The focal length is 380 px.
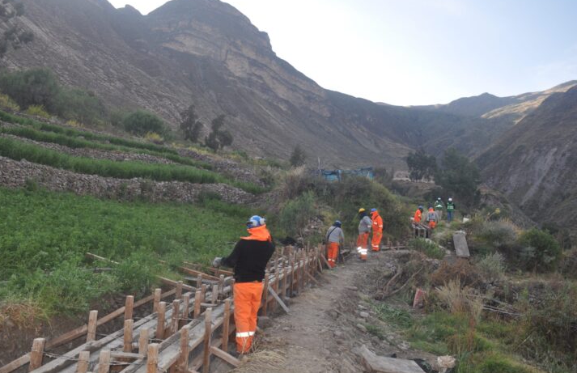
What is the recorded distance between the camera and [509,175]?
60.7 meters

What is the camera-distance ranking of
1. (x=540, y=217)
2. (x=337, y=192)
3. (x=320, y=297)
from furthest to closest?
(x=540, y=217) > (x=337, y=192) > (x=320, y=297)

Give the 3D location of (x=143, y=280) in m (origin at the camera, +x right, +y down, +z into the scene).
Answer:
(-2.47, 1.60, 6.55)

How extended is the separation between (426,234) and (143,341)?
15.7 meters

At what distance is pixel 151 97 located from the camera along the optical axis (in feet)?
167

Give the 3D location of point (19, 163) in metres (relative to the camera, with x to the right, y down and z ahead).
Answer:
(-8.78, -0.77, 12.55)

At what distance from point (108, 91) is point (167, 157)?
28.0 metres

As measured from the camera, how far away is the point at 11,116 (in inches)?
692

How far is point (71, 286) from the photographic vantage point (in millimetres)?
5342

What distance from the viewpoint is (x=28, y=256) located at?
6.51 metres

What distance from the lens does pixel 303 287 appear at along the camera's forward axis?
30.0 ft

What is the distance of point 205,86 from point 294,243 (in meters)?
61.6

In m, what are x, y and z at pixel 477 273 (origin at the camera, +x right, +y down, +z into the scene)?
(4.92, 2.28, 10.01)

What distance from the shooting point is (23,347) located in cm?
450

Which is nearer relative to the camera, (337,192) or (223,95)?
(337,192)

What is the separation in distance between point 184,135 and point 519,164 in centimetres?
5158

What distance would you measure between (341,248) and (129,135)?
2056 cm

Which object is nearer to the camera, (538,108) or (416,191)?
(416,191)

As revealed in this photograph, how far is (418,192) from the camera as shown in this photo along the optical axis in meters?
48.7

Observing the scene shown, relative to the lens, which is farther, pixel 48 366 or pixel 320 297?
pixel 320 297

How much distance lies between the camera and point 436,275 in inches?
395

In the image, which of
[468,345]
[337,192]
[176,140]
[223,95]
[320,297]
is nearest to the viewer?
[468,345]

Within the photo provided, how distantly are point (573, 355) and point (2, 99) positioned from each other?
85.9ft
